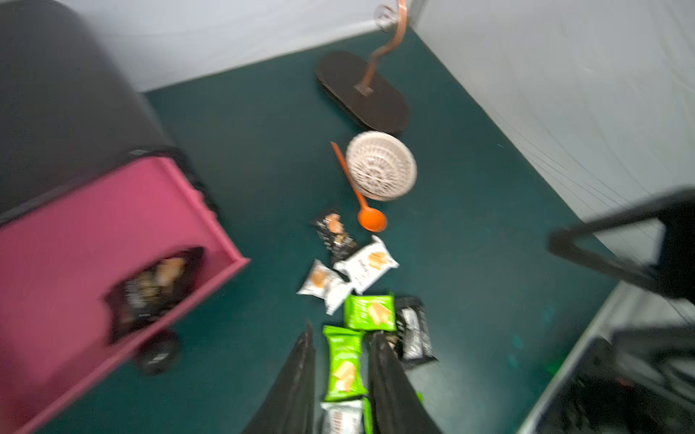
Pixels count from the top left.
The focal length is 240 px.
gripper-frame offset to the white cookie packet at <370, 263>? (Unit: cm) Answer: 3.9 centimeters right / 14.4 centimeters down / 23.4 centimeters forward
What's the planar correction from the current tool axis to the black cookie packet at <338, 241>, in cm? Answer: 0.9 centimeters left / 12.1 centimeters down
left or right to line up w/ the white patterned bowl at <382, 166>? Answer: Right
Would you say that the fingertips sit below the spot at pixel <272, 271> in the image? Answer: Yes
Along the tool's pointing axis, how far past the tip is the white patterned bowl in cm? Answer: 34.2 centimeters
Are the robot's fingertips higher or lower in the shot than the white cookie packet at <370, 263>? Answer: Lower
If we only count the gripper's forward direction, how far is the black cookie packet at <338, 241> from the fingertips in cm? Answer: 25.3 centimeters
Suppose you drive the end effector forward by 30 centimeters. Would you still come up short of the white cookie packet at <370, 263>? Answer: No
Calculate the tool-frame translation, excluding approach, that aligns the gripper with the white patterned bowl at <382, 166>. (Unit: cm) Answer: 6.5 centimeters right / 3.6 centimeters down
